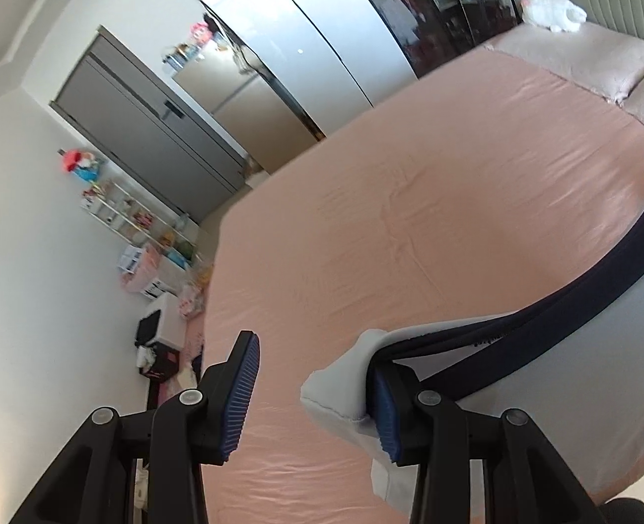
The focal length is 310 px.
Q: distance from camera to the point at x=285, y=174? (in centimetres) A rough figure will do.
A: 124 centimetres
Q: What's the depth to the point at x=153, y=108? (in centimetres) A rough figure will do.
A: 212 centimetres
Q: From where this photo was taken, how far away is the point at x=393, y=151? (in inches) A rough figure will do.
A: 35 inches
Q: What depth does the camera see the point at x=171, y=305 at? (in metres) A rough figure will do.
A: 1.87 metres
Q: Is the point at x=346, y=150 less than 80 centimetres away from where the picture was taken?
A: No
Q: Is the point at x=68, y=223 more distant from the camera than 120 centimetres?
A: Yes
